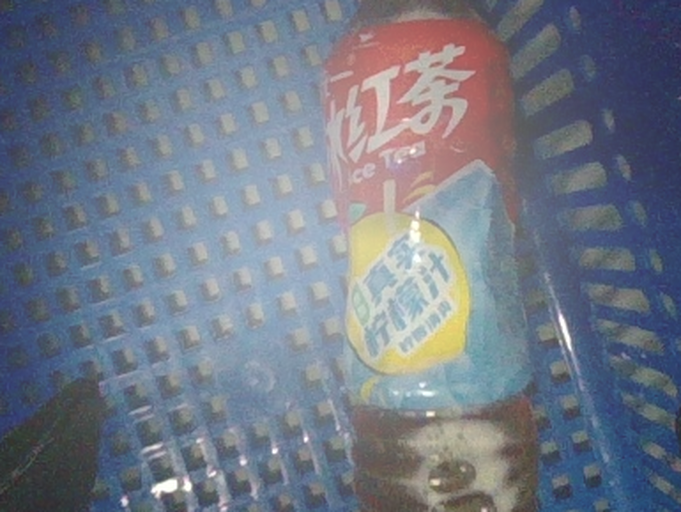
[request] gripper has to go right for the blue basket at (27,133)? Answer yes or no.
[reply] No.
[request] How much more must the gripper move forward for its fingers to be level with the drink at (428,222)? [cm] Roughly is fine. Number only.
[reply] 12
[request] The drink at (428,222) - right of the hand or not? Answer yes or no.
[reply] Yes.
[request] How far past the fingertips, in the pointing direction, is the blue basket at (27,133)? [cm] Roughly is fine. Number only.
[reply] 19
